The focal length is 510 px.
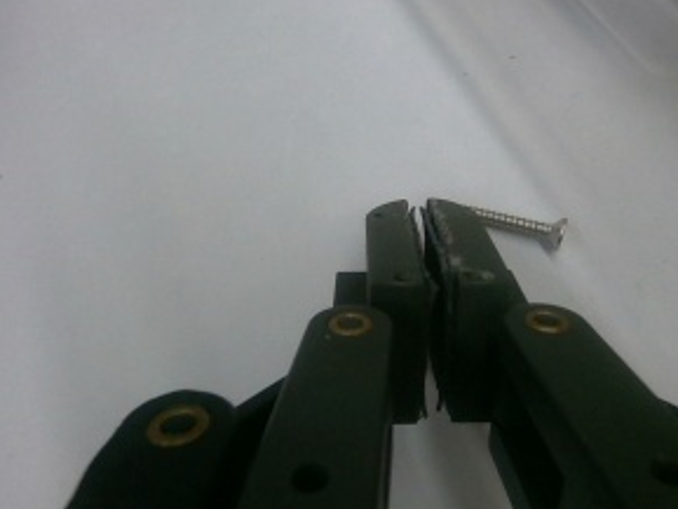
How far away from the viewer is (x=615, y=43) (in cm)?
12.1

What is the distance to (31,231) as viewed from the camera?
134mm

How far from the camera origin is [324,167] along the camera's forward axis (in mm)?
124

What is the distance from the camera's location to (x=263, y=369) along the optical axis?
109 mm

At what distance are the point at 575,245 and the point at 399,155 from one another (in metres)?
0.045

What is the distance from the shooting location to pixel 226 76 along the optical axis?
14.0 cm

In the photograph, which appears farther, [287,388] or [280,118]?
[280,118]

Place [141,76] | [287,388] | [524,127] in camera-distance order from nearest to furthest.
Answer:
[287,388] → [524,127] → [141,76]

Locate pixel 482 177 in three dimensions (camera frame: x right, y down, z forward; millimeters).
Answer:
(33, -18, 115)

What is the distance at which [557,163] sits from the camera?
11.3 cm

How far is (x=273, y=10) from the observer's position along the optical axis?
145 mm

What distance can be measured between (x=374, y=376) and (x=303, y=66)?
0.098m

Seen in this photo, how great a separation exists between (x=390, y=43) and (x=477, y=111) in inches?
1.23

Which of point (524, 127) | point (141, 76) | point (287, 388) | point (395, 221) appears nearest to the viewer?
point (287, 388)

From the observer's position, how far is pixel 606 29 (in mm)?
123

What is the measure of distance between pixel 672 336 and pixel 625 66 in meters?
0.066

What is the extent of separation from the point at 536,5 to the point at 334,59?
5.5 centimetres

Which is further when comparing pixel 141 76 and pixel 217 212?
pixel 141 76

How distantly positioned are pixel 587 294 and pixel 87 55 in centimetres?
14.8

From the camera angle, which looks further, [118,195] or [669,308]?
[118,195]

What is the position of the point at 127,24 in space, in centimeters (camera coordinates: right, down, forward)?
(-6.1, -6.7, 15.4)

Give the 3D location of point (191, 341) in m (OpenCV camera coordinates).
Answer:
(-0.032, 0.019, 0.114)

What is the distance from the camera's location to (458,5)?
13.4 cm
